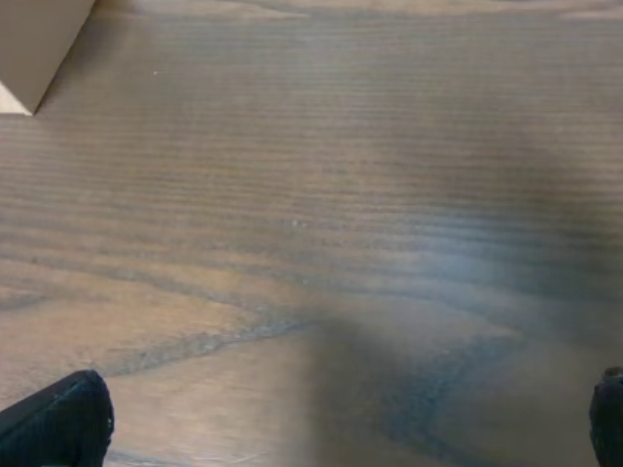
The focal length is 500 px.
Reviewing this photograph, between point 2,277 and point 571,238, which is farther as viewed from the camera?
point 2,277

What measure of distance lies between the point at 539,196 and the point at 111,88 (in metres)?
0.23

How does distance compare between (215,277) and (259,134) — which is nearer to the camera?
(215,277)

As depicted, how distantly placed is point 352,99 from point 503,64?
0.261 ft

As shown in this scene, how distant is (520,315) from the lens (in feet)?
0.60

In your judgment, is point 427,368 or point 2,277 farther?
point 2,277

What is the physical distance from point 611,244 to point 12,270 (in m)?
0.26

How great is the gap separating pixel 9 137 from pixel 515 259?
26.1cm

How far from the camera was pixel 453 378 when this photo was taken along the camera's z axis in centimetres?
17.7

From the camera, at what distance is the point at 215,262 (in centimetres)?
21.6

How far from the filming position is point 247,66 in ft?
0.89

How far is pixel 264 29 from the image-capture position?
0.934ft

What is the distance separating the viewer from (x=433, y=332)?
0.610ft

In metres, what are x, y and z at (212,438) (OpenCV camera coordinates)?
(-0.035, 0.074, 0.181)

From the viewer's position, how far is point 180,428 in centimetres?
18.5

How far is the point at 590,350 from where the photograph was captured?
0.568 feet

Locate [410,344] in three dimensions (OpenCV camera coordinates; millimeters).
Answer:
(38, 42, 185)

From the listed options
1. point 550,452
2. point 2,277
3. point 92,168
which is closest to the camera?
point 550,452

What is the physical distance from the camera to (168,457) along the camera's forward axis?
0.18 metres

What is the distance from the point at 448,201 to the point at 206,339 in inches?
4.58

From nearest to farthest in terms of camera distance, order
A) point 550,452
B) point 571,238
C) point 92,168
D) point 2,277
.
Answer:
1. point 550,452
2. point 571,238
3. point 2,277
4. point 92,168

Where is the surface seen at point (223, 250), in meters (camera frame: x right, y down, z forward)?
(-0.038, 0.007, 0.218)

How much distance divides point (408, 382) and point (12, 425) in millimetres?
135
